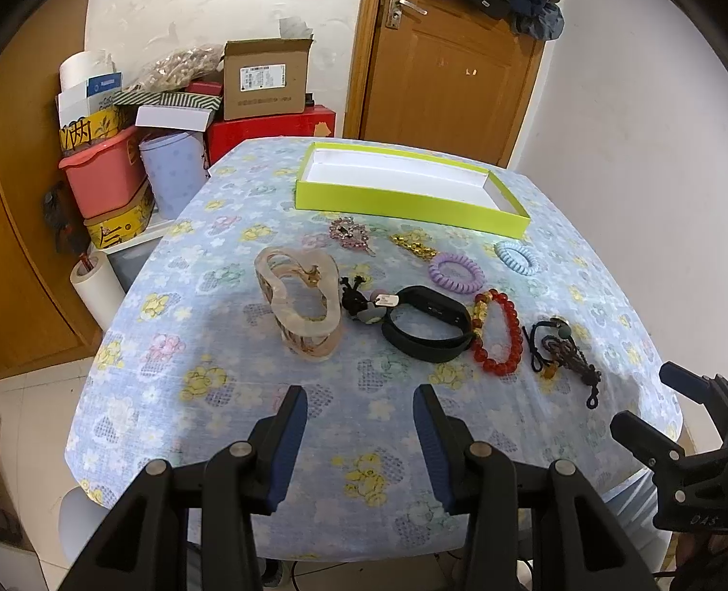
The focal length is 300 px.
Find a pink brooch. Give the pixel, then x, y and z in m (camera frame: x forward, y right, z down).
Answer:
(348,232), at (0.284, -0.015, -0.062)

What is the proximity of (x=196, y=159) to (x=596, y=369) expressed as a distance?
0.930 m

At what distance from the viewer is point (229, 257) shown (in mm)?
240

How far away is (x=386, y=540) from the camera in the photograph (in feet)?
0.358

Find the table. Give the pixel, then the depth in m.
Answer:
[137,293], 0.198 m

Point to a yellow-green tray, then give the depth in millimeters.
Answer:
(411, 204), 306 millimeters

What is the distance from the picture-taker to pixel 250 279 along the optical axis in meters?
0.225

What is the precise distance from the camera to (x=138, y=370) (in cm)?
15.3

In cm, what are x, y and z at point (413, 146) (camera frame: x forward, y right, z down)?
(111.6, 20.8, -62.6)

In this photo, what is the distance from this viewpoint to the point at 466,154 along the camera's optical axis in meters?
1.238

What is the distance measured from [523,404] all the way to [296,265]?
189 millimetres

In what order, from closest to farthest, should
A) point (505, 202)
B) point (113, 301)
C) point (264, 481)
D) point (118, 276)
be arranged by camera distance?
point (264, 481), point (505, 202), point (113, 301), point (118, 276)

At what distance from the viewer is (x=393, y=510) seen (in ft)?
0.399

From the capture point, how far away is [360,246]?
0.881ft

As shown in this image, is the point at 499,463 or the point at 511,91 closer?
the point at 499,463

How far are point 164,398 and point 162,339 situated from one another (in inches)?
1.87

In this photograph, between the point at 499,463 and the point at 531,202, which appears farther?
the point at 531,202

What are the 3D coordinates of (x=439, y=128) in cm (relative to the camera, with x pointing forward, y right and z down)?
(108.6, 31.9, -71.6)

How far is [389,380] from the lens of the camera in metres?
0.179

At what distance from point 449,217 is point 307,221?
15.5 cm
